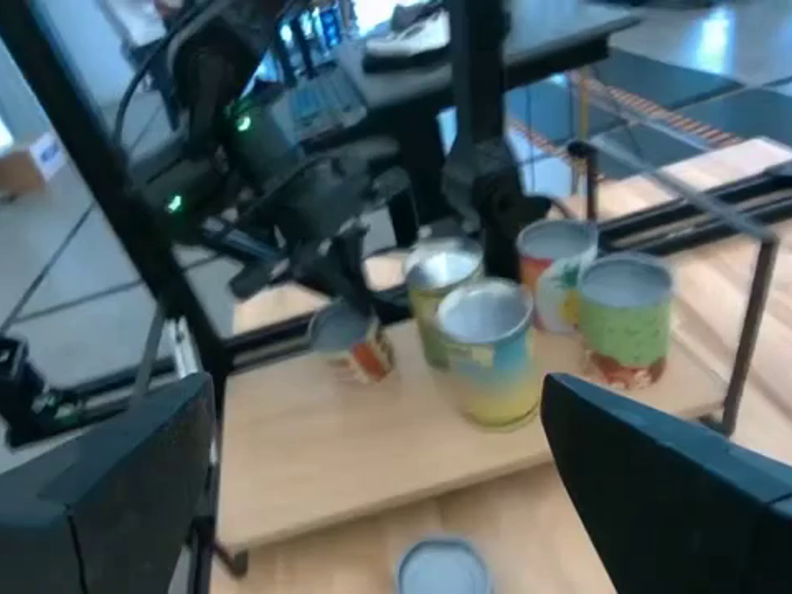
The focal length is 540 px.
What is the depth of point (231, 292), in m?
0.448
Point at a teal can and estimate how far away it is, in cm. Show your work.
Pixel: (439, 566)
Endpoints: (398, 565), (485, 565)
Size in pixels = 485 - 398 = 87 px
Physical size ≈ 5.9 cm
Distance from the camera = focal length × physical size / size in pixels = 540 × 5.9 / 87 = 36.6 cm
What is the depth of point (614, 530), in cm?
8.5
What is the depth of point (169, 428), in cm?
8.3
